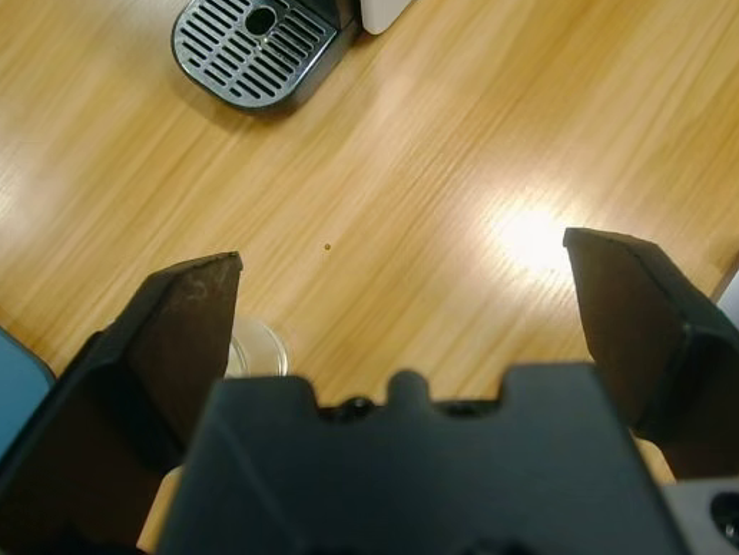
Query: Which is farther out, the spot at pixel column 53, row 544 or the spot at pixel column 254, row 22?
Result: the spot at pixel column 254, row 22
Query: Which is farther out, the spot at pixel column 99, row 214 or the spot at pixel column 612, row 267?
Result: the spot at pixel column 99, row 214
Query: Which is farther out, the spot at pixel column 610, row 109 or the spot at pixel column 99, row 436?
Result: the spot at pixel column 610, row 109
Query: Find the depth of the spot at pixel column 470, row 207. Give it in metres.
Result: approx. 0.271 m
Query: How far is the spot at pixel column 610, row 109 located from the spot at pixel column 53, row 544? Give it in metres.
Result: approx. 0.330 m
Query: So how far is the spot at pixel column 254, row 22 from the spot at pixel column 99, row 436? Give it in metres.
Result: approx. 0.263 m
